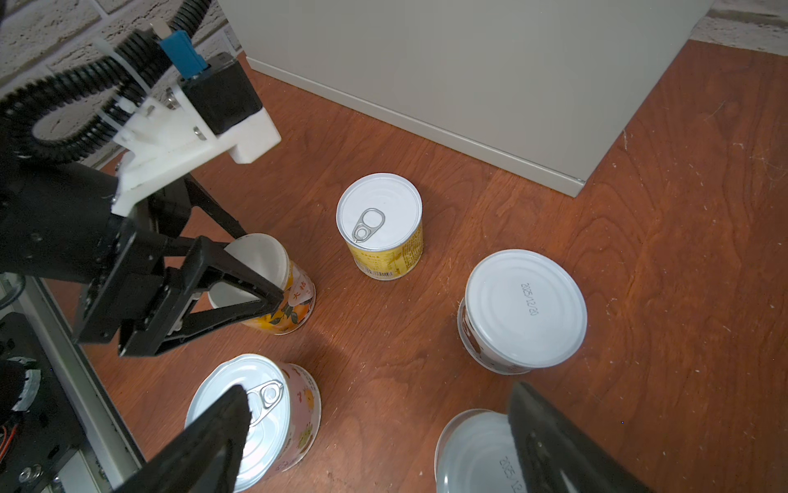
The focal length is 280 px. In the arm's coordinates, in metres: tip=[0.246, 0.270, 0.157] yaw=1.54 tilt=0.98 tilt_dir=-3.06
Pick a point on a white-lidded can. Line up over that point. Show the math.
White-lidded can: at (473, 452)
Going straight down, the gripper lands at: (405, 400)
Error right in the image ~ 0.041 m
Error up in the image ~ -0.025 m
Image right, in the arm's axes = (cos(yaw), sin(yaw)) = (cos(1.54), sin(1.54)) = (0.031, 1.000)
Image up, in the arm's axes = (-sin(yaw), cos(yaw)) = (-1.000, 0.031)
Move = error right * image right + error up * image up = 0.041 * (0.031, 1.000) + (-0.025) * (-1.000, 0.031) = (0.026, 0.040) m
Target = tip + move = (0.246, 0.270) + (0.026, 0.040) = (0.272, 0.310) m
Distance to move = sqrt(0.026**2 + 0.040**2) = 0.048 m
Lined up before moving (within 0.02 m)? 0.048 >= 0.02, so no
